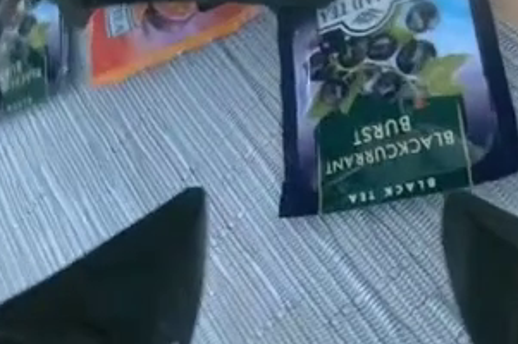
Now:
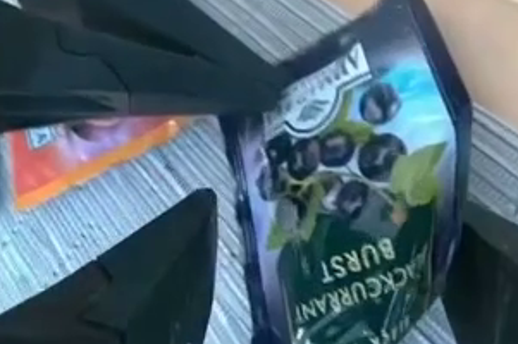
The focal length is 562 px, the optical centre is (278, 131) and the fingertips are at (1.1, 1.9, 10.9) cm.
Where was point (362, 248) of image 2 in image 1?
[386, 122]
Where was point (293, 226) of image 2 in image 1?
[334, 101]
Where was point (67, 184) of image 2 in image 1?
[139, 68]
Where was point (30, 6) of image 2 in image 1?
out of view
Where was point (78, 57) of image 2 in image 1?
out of view
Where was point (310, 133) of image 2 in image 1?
[362, 33]
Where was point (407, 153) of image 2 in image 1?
[436, 57]
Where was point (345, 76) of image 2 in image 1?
out of view
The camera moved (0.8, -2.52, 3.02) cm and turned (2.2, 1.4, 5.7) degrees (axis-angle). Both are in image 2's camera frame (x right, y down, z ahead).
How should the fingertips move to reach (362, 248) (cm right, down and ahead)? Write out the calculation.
Match in image 1: (386, 122)
Lens distortion: small
With the camera's turn undone = (386, 122) rotated by (-2.2, -1.4, -5.7) degrees = (371, 134)
Parallax in y = 134 - 248 = -114 px
Pixels from centre = 134 - 131 = 3 px
Depth = (focal length * move down - pixels from centre * move ahead) / parallax = (562 * (-2.52) - 3 * 3.02) / (-114) = (-1416.24 - 9.06) / (-114) = -1425.3 / (-114) = 12.5 cm
Right of the camera = (x - centre x) * depth / focal length = (362 - 278) * 12.5 / 562 = 1.9 cm
Down from the camera = (y - centre y) * depth / focal length = (248 - 131) * 12.5 / 562 = 2.6 cm
Offset = (right, down, depth) - fingertips = (1.9, 2.6, 12.5) - (1.1, 1.9, 10.9) = (0.8, 0.7, 1.6) cm
If I closed now, would that point be between the fingertips? maybe
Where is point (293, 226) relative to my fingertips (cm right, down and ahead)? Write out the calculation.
Match in image 1: (334, 101)
Lens distortion: small
With the camera's turn undone = (334, 101) rotated by (-2.2, -1.4, -5.7) degrees = (318, 118)
Parallax in y = 118 - 226 = -108 px
Pixels from centre = 118 - 131 = -13 px
Depth = (focal length * move down - pixels from centre * move ahead) / parallax = (562 * (-2.52) - (-13) * 3.02) / (-108) = (-1416.24 - (-39.26)) / (-108) = -1376.98 / (-108) = 12.7 cm
Right of the camera = (x - centre x) * depth / focal length = (293 - 278) * 12.7 / 562 = 0.3 cm
Down from the camera = (y - centre y) * depth / focal length = (226 - 131) * 12.7 / 562 = 2.1 cm
Offset = (right, down, depth) - fingertips = (0.3, 2.1, 12.7) - (1.1, 1.9, 10.9) = (-0.8, 0.2, 1.8) cm
If I closed now, would that point be between the fingertips? no
